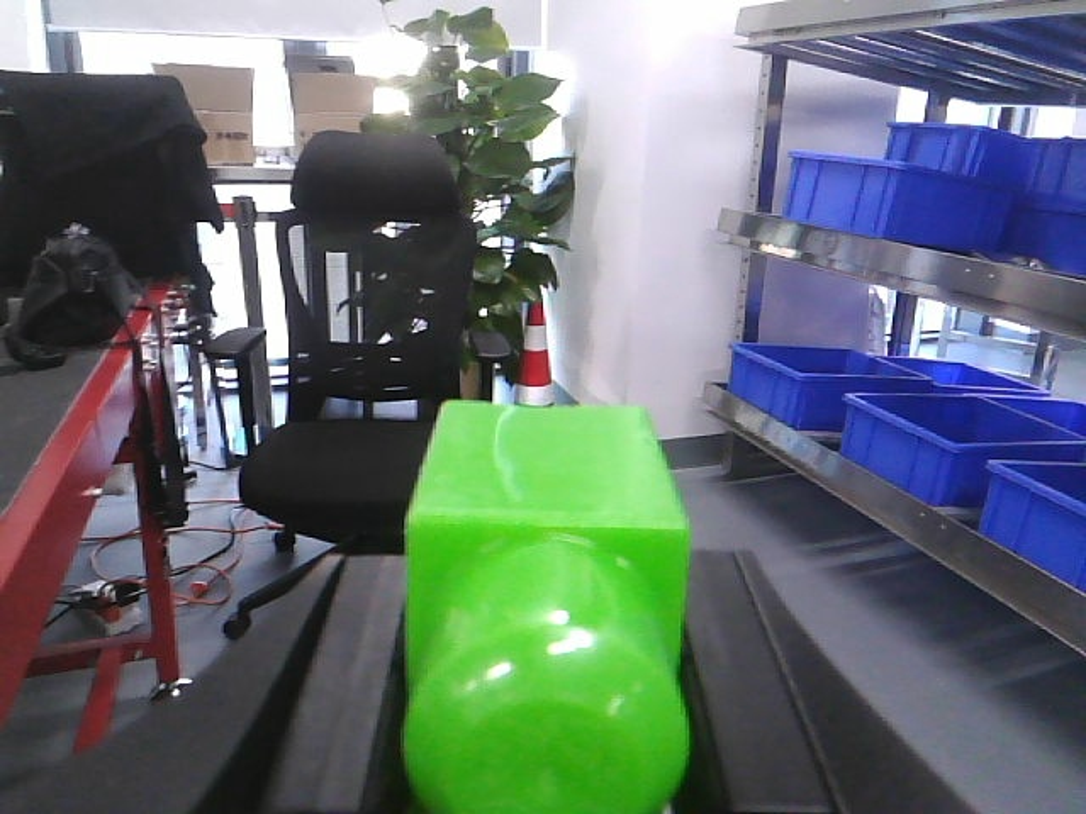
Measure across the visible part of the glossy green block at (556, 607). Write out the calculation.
Actual size ≈ 2.9 cm
Edge pixels: (406, 607), (684, 607)
Size in pixels = 684 − 406 = 278 px
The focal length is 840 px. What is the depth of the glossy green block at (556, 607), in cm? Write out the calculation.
Depth = focal length × actual size ÷ size in pixels = 840 × 2.9 ÷ 278 = 8.8 cm
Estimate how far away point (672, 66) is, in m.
2.517
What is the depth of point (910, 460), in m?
1.965
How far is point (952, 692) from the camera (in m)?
1.830
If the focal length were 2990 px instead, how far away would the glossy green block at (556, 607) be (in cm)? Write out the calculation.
Depth = focal length × actual size ÷ size in pixels = 2990 × 2.9 ÷ 278 = 31.2 cm
